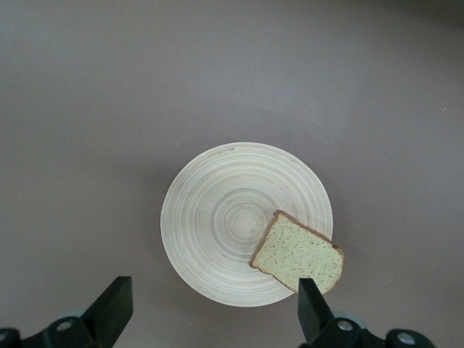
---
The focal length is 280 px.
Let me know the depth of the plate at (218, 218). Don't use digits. five hundred fifteen millimetres
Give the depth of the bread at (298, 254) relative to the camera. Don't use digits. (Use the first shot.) four hundred eighty-three millimetres
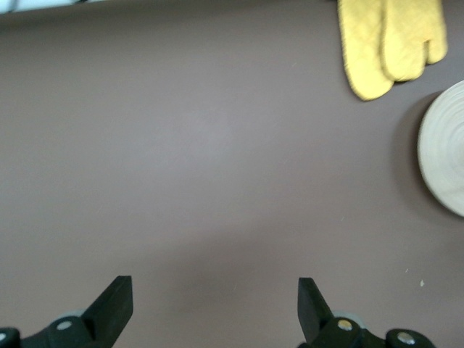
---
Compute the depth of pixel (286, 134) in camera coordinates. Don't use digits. five hundred sixty millimetres
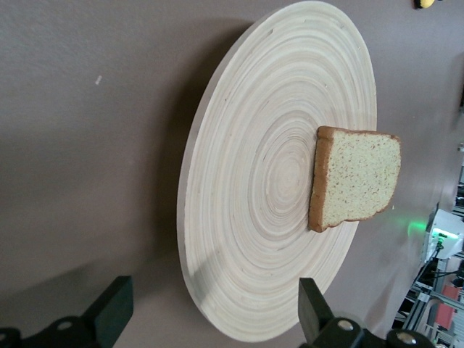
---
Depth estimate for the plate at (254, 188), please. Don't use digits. two hundred forty-one millimetres
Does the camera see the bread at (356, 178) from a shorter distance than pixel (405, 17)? yes
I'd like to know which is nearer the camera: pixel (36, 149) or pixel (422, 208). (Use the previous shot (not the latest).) pixel (36, 149)
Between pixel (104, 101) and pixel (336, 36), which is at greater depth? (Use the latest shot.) pixel (336, 36)
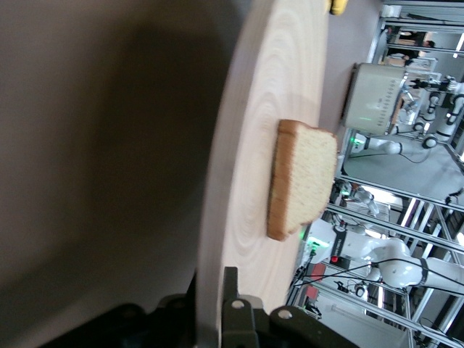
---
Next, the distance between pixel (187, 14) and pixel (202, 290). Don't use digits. one hundred fifty-seven millimetres
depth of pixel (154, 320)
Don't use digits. one hundred eight millimetres
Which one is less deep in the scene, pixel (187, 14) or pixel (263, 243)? pixel (187, 14)
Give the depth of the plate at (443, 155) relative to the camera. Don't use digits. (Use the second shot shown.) five hundred seventy-one millimetres
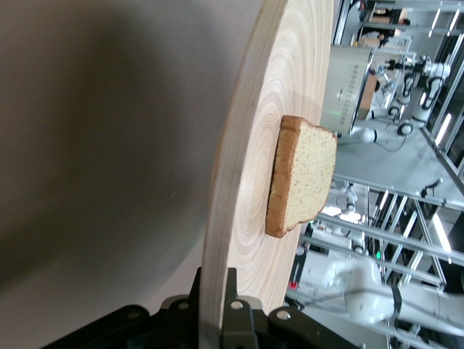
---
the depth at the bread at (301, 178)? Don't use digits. two hundred forty-five millimetres
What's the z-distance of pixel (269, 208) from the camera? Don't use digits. two hundred thirty-four millimetres
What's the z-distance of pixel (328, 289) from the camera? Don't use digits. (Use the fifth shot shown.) eight hundred eighty-five millimetres
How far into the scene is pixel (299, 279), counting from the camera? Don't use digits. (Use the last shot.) nine hundred ten millimetres
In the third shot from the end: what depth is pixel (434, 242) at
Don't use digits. one thousand eighty-nine millimetres
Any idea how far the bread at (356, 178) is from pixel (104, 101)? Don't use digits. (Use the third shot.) two hundred seventy-six millimetres
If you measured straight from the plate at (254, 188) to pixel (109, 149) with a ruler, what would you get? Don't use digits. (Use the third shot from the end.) one hundred twenty-three millimetres
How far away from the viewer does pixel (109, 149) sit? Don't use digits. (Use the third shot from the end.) one hundred fifty-nine millimetres
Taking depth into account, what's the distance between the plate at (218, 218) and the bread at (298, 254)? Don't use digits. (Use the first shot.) one hundred fifty-five millimetres
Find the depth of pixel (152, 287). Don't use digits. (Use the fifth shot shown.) three hundred twenty-one millimetres
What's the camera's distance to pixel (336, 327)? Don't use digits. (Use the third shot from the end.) one hundred three millimetres
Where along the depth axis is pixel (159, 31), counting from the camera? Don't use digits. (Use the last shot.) two hundred twenty-seven millimetres
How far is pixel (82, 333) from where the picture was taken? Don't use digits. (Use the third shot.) ninety-nine millimetres
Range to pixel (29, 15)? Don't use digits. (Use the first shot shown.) four hundred eighty-two millimetres
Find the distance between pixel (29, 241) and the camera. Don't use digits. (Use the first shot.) five hundred forty-three millimetres
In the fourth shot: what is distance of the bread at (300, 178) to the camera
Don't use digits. two hundred fifty-two millimetres
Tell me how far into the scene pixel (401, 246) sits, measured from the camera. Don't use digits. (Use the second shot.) five hundred eighty-four millimetres
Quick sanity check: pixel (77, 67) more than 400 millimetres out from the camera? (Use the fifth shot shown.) no
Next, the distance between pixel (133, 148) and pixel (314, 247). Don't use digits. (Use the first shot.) three hundred sixty-four millimetres
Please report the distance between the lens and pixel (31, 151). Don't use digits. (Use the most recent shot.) one hundred fifty-five millimetres
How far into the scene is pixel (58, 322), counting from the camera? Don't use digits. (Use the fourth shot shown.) one hundred forty-six millimetres
